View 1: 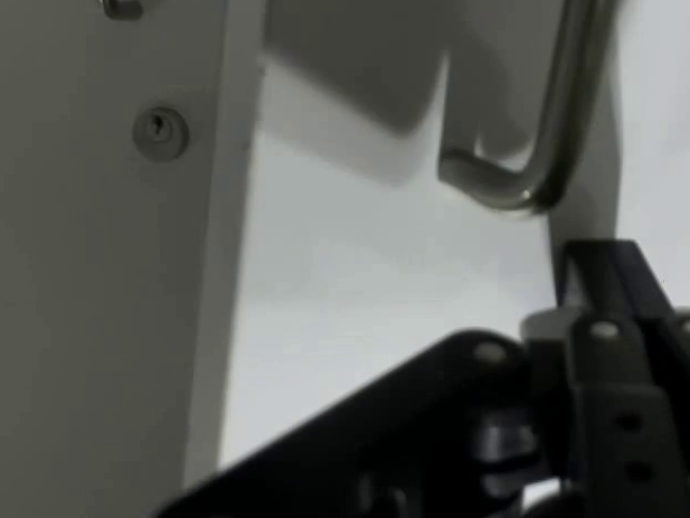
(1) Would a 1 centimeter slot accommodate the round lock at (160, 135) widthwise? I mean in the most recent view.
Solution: no
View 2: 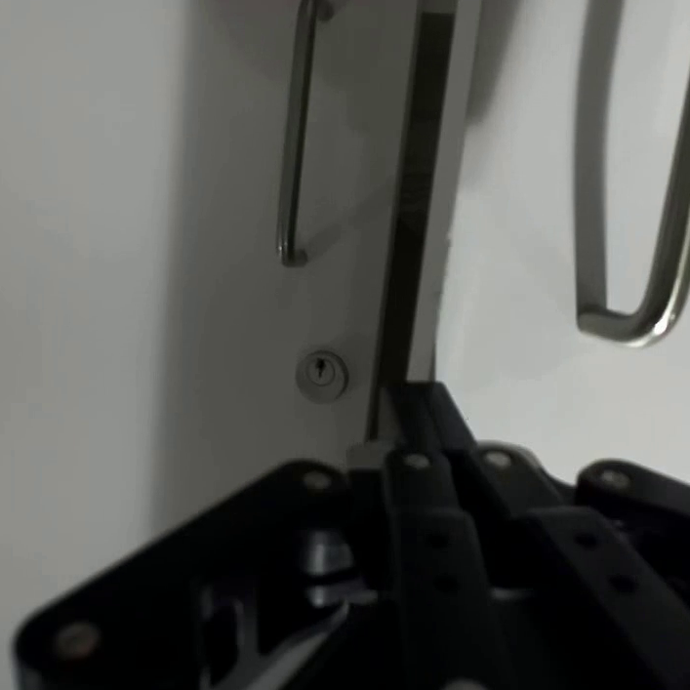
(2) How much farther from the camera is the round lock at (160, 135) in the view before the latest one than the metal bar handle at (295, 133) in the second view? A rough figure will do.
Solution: 7 centimeters
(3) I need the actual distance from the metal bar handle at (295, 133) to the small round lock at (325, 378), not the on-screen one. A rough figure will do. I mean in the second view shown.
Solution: 11 centimeters
